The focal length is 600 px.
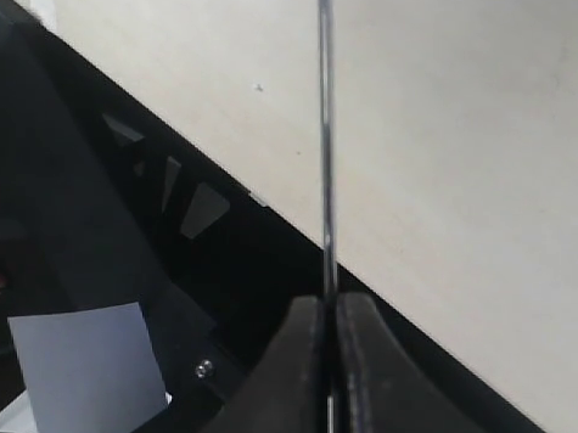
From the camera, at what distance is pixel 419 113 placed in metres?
0.24

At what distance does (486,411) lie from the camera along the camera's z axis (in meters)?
0.25

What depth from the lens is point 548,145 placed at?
8.50 inches

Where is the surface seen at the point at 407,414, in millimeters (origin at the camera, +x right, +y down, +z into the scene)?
(15, 25, 76)

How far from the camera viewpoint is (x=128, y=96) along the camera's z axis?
0.36 m

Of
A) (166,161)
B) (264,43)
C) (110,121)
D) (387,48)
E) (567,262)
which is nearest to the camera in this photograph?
(567,262)

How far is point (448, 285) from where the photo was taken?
0.25 metres

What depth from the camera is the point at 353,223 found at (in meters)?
0.27

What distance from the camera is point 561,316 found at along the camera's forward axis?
8.91 inches

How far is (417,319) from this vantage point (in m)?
0.26

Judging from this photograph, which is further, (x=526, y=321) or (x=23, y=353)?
(x=23, y=353)

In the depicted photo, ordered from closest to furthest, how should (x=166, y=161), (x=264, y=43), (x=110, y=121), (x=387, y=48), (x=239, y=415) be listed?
(x=239, y=415) → (x=387, y=48) → (x=264, y=43) → (x=110, y=121) → (x=166, y=161)

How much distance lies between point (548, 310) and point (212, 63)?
19.1 cm

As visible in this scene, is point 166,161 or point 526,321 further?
point 166,161

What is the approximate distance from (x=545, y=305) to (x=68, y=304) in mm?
379

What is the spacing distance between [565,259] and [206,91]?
185 millimetres

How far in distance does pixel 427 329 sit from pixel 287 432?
19.7 cm

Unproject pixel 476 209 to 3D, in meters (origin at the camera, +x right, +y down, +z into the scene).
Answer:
(0.075, -0.003, 0.237)

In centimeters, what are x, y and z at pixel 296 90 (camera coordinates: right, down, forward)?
(0.3, -5.8, 27.4)

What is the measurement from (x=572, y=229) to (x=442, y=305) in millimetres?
63

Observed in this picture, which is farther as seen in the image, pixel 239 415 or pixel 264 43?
pixel 264 43

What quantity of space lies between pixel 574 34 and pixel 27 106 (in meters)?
0.32

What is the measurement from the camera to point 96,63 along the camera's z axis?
34.5 cm
